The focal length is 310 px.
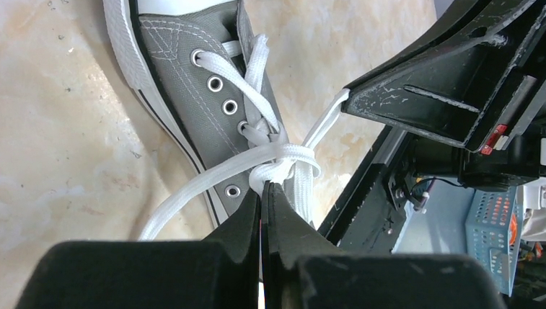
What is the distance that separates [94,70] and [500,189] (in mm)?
443

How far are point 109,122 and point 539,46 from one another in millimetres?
246

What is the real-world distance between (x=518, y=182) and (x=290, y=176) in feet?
1.172

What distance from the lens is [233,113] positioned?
0.180 m

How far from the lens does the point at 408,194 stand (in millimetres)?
453

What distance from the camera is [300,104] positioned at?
29.5 centimetres

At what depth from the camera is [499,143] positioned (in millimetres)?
186

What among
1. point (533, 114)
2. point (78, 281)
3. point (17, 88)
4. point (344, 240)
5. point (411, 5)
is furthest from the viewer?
point (411, 5)

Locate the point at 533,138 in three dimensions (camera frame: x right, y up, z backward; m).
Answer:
(0.305, 0.019, -0.367)

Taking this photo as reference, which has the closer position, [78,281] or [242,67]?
[78,281]

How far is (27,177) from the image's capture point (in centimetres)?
14.6

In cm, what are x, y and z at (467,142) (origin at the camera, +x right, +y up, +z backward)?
(11.9, 0.7, -19.3)

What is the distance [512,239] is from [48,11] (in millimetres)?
958

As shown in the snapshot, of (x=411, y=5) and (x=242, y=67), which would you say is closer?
(x=242, y=67)

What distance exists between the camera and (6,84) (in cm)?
13.8

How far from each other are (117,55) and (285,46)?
153 millimetres

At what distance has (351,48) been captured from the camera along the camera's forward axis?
35.8 centimetres

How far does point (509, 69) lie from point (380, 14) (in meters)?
0.270

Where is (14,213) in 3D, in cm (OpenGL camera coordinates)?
(-12.2, -2.8, -14.3)

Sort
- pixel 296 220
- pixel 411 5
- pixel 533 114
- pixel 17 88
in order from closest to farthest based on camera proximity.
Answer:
pixel 296 220 < pixel 17 88 < pixel 533 114 < pixel 411 5

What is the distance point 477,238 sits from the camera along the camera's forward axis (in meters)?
0.747

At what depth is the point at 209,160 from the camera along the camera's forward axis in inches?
7.13
